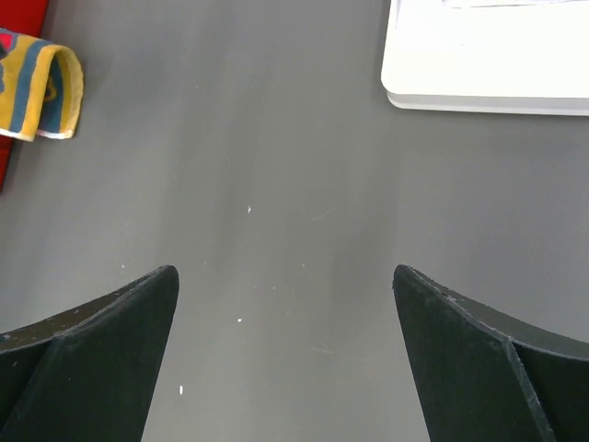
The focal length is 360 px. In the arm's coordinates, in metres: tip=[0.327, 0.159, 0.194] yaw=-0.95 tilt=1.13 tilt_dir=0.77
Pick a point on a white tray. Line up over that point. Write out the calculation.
White tray: at (510, 60)
Where the gripper would land: (347, 292)
Offset right in the picture ~ 0.142 m
Offset up in the picture ~ 0.180 m
Picture right, in the arm's axes = (cos(yaw), sin(yaw)) = (cos(-0.95), sin(-0.95)) = (0.582, -0.813)
Picture up, in the arm's axes = (-sin(yaw), cos(yaw)) = (0.813, 0.582)
Move = offset right * picture right + offset up * picture up = 0.142 * (0.582, -0.813) + 0.180 * (0.813, 0.582) = (0.229, -0.011) m
New position = tip + move = (0.327, 0.159) + (0.229, -0.011) = (0.556, 0.148) m
Distance to move = sqrt(0.229**2 + (-0.011)**2) = 0.229 m
Lined up to begin with (within 0.02 m)? 0.229 >= 0.02, so no
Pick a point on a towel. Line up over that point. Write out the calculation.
Towel: at (41, 78)
Where the gripper would land: (347, 292)
Offset right in the picture ~ -0.323 m
Offset up in the picture ~ 0.235 m
Picture right, in the arm's axes = (cos(yaw), sin(yaw)) = (cos(-0.95), sin(-0.95)) = (0.582, -0.813)
Picture up, in the arm's axes = (-sin(yaw), cos(yaw)) = (0.813, 0.582)
Move = offset right * picture right + offset up * picture up = -0.323 * (0.582, -0.813) + 0.235 * (0.813, 0.582) = (0.003, 0.399) m
New position = tip + move = (0.327, 0.159) + (0.003, 0.399) = (0.330, 0.558) m
Distance to move = sqrt(0.003**2 + 0.399**2) = 0.399 m
Lined up to begin with (within 0.02 m)? 0.399 >= 0.02, so no
